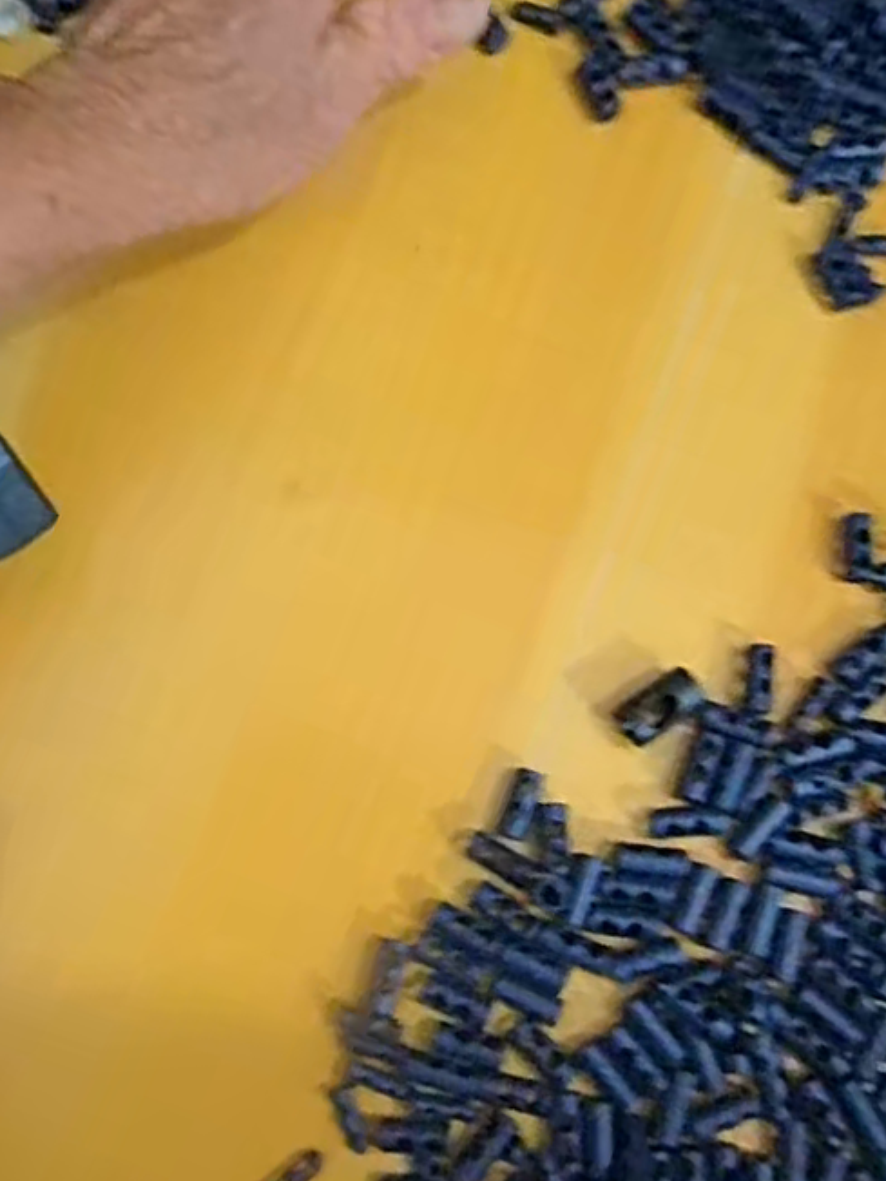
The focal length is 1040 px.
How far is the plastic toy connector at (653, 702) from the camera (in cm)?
27.0
